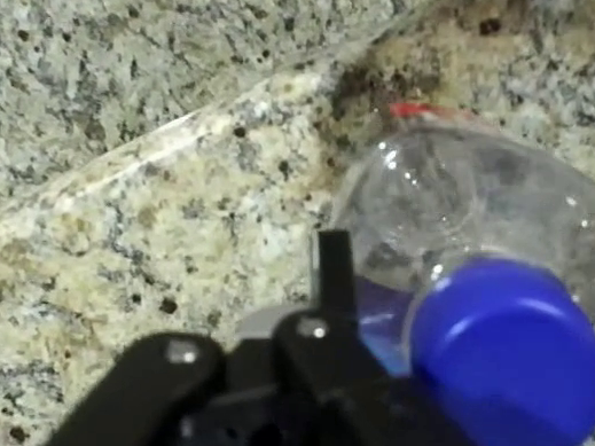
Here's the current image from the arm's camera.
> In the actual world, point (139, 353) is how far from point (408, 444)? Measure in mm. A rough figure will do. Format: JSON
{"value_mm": 44}
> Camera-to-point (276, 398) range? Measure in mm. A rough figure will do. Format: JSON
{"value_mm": 117}
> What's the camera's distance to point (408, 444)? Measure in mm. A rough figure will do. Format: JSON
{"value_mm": 91}
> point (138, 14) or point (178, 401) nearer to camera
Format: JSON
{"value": "point (178, 401)"}
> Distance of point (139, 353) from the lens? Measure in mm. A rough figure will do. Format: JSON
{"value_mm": 118}
